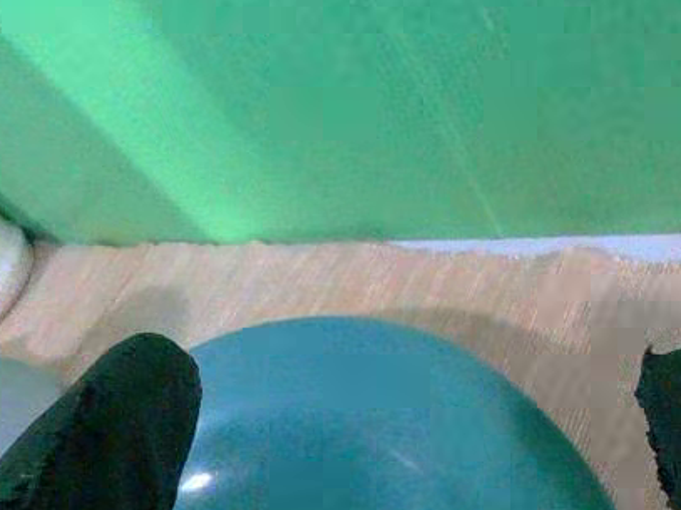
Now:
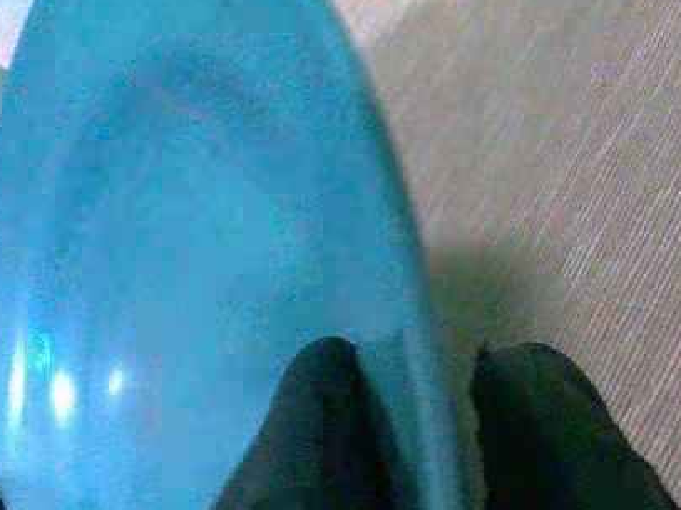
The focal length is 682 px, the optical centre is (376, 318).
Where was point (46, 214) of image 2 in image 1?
out of view
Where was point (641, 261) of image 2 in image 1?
out of view
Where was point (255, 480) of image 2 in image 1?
on the gripper
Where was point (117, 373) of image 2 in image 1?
out of view
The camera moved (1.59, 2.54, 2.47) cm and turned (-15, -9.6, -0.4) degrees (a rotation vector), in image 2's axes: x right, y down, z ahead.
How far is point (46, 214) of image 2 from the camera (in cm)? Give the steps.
Match in image 1: out of view, so can't triangulate
Depth by eye ≈ 20.8 cm
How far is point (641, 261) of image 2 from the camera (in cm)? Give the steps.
Match in image 1: out of view, so can't triangulate
Depth by eye ≈ 13.8 cm
